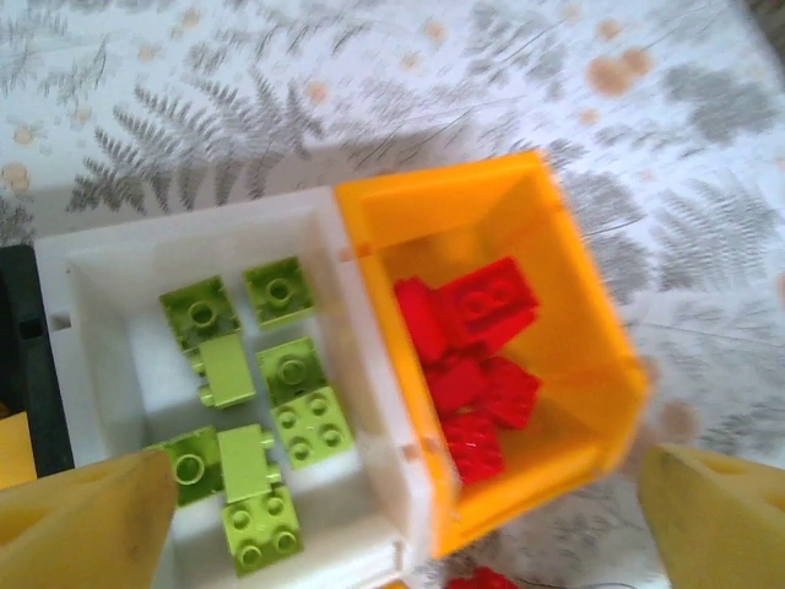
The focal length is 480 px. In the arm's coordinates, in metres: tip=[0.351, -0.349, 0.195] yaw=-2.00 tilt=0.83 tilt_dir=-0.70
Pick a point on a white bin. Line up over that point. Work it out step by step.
White bin: at (368, 356)
Where the gripper would land: (319, 466)
Error right in the picture ≈ 0.014 m
Error up in the picture ≈ 0.045 m
Picture right, in the arm's axes = (cos(yaw), sin(yaw)) = (cos(-2.00), sin(-2.00)) = (-0.416, -0.909)
Picture up, in the arm's axes = (-sin(yaw), cos(yaw)) = (0.909, -0.416)
Move = error right × picture right + error up × picture up = 0.014 × (-0.416, -0.909) + 0.045 × (0.909, -0.416) = (0.035, -0.031) m
Target = tip + move = (0.351, -0.349) + (0.035, -0.031) = (0.386, -0.380) m
Length of the move = √(0.035² + (-0.031)²) = 0.047 m
Already lined up (within 0.02 m)? 0.047 ≥ 0.02, so no
